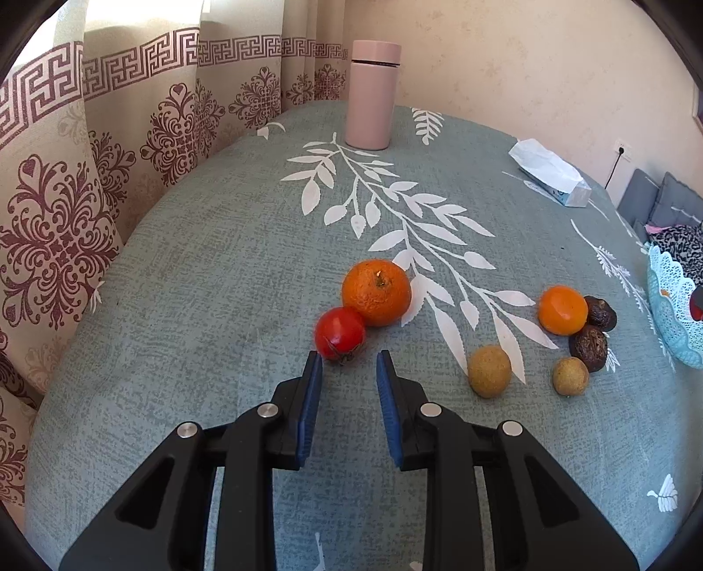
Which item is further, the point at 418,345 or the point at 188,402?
the point at 418,345

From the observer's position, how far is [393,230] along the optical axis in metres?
0.216

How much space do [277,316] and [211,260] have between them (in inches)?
2.48

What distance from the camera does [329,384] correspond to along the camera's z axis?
0.129 metres

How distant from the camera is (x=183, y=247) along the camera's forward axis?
0.163 m

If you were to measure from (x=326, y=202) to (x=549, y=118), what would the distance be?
1332mm

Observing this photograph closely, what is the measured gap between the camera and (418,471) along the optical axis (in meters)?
0.102

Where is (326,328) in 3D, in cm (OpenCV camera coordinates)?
(-1.1, 1.8, 12.7)

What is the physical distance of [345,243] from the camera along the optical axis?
20.0 centimetres

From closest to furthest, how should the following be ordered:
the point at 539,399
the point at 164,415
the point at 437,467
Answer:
the point at 437,467 → the point at 164,415 → the point at 539,399

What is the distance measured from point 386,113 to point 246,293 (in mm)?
303

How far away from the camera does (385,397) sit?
0.091m

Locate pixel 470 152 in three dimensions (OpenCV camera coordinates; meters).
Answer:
(0.202, -0.227, 0.374)

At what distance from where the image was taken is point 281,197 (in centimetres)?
22.2

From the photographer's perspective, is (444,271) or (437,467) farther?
(444,271)

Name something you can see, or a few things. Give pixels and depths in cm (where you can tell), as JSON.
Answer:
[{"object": "large orange", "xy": [377, 292], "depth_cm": 13.7}, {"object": "pink flask", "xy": [372, 95], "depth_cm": 27.9}, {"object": "patterned curtain", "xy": [57, 246]}]

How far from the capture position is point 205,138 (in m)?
0.357

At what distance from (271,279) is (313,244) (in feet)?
0.144
